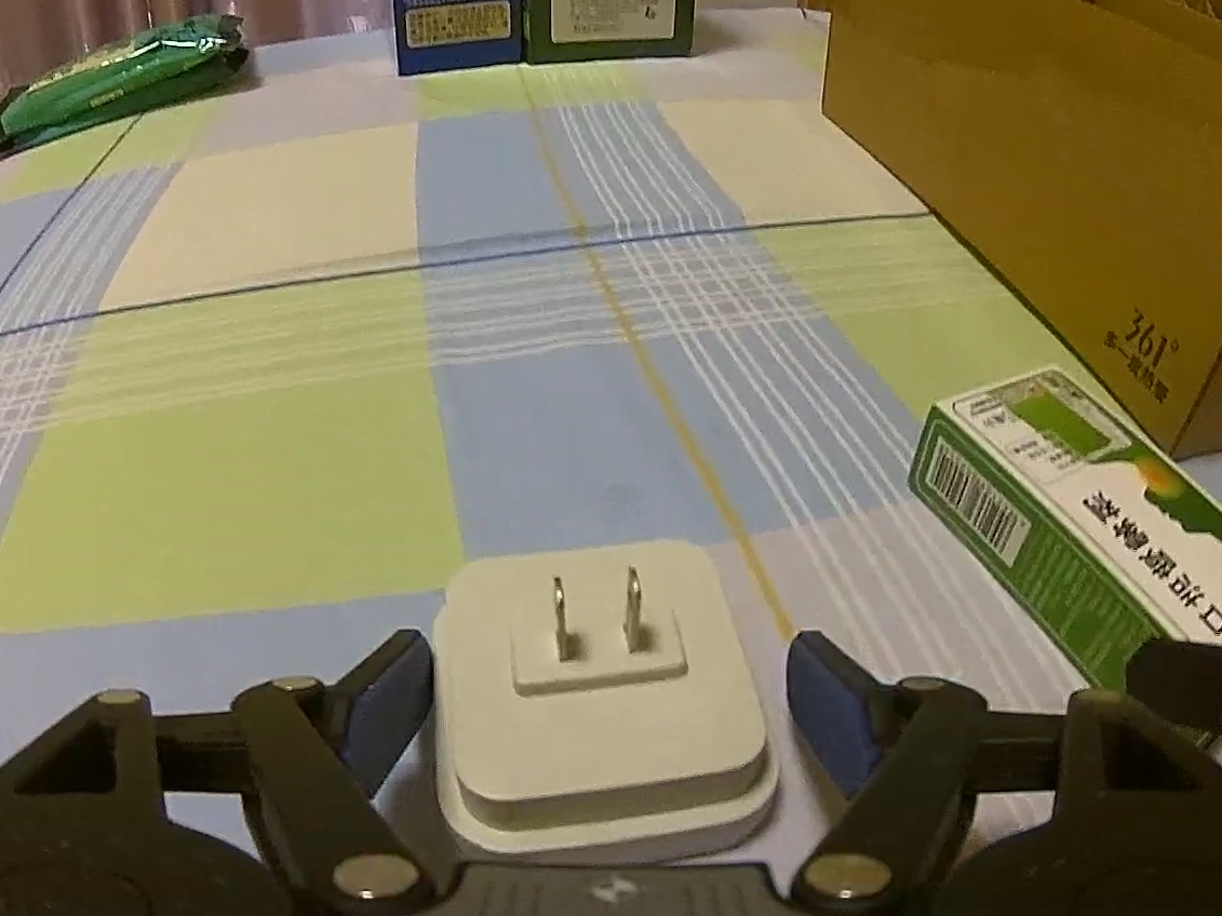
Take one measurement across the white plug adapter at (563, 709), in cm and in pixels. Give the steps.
Real size ≈ 5.5 cm
Edge pixels: (435, 723), (756, 689)
Size in pixels = √((756 - 435)² + (723 - 689)²) = 323 px
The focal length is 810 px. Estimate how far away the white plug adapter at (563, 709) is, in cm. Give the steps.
Distance from the camera = focal length · real size / size in pixels = 810 · 5.5 / 323 = 13.8 cm
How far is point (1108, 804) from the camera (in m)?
0.061
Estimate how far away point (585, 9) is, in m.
0.514
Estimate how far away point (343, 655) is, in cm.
17.7
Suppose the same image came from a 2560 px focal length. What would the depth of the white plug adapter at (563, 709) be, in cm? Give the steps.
Distance from the camera = focal length · real size / size in pixels = 2560 · 5.5 / 323 = 43.6 cm
